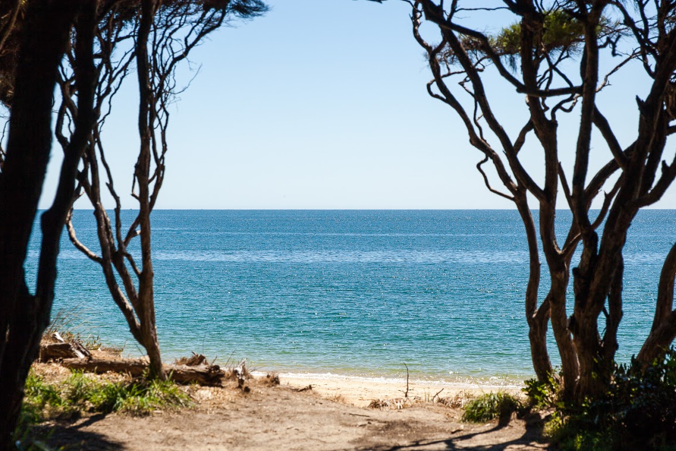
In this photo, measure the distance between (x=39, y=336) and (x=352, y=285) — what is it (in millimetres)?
30337

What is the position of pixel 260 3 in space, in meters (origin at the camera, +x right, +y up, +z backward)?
(-0.91, 2.62, -8.09)

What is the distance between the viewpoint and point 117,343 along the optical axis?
16.9m

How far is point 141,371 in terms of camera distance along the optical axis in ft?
25.2

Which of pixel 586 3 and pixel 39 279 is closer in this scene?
pixel 39 279

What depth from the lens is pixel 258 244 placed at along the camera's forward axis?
68381 millimetres

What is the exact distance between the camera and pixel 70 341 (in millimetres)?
9970

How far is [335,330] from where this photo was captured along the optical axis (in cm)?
2013

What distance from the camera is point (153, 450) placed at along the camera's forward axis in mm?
5005

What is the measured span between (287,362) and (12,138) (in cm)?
1311

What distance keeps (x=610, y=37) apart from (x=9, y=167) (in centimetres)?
693

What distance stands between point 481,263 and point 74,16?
45721 millimetres

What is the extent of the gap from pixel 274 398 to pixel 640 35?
5.12 metres

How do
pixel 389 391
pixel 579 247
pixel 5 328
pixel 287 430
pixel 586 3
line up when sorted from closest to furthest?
pixel 5 328 → pixel 287 430 → pixel 586 3 → pixel 389 391 → pixel 579 247

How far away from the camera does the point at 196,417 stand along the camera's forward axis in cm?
624

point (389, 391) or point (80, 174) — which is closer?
point (80, 174)

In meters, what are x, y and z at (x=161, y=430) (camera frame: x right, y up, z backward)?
(-1.48, -1.72, -5.67)

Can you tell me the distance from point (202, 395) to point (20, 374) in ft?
13.0

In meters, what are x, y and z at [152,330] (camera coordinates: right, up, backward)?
(-1.96, -1.11, -7.16)

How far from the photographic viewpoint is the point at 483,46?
21.5 ft

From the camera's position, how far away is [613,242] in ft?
18.4

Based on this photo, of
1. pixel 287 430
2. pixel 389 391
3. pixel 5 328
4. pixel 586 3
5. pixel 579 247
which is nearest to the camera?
pixel 5 328

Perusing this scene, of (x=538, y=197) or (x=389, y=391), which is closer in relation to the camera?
(x=538, y=197)
